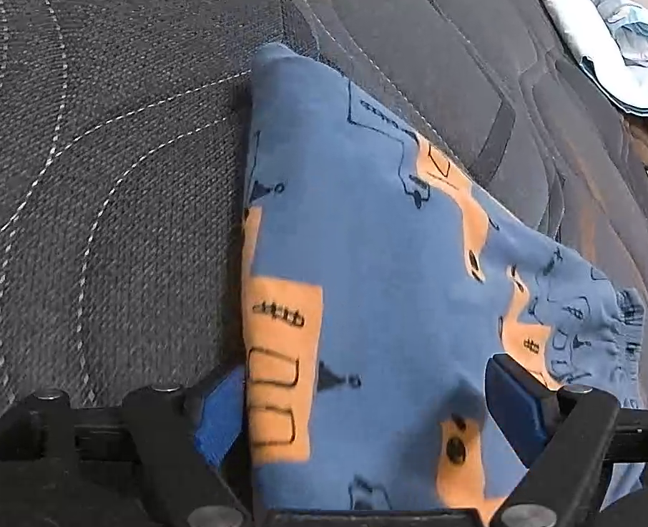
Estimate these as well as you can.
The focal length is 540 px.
distant one of pixel <513, 282>, pixel <365, 426> ... Pixel <513, 282>.
distance pixel <541, 226> to pixel <146, 435> ... 13.0 inches.
farther of pixel <541, 226> and pixel <579, 66> ... Pixel <579, 66>.
